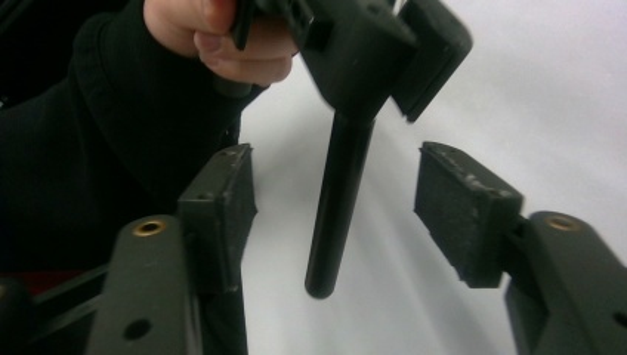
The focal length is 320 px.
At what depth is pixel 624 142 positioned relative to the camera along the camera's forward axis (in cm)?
14.9

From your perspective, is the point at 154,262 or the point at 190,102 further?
the point at 190,102

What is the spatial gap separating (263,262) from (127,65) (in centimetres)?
16.2

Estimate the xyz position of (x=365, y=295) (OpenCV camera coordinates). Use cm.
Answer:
(3.0, 6.6, 17.9)

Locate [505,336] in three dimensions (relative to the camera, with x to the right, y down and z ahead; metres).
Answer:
(0.079, 0.066, 0.131)

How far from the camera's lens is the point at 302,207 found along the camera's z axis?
0.257 m

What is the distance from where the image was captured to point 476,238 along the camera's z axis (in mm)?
76

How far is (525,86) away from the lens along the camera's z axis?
0.201 m

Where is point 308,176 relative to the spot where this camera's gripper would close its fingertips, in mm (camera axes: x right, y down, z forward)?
(-13, -7, 165)

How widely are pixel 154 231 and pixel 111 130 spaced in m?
0.184

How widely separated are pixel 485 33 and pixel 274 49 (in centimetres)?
18.8

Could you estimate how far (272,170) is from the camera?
316 mm

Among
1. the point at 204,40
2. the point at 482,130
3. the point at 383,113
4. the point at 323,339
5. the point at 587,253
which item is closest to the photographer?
the point at 587,253

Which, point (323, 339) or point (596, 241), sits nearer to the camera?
point (596, 241)

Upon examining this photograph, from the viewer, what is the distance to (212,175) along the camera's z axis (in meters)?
0.088

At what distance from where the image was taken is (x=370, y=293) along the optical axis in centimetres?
17.8

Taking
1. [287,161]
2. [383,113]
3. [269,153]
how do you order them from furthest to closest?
[269,153]
[287,161]
[383,113]

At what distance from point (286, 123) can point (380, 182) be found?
16.6 cm

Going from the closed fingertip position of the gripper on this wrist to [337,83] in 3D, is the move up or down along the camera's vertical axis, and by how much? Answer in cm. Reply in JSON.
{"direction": "up", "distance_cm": 2.7}

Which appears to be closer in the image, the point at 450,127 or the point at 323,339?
the point at 323,339

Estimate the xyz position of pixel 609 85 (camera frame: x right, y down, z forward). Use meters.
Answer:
(0.158, -0.049, 0.170)

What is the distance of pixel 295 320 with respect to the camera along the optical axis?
0.646 ft

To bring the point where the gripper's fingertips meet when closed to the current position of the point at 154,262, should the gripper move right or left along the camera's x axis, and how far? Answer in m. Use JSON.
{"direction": "left", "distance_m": 0.041}

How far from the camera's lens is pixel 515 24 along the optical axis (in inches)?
9.40

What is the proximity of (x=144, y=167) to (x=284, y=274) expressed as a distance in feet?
0.430

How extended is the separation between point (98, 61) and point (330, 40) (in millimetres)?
200

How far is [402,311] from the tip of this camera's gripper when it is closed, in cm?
8.7
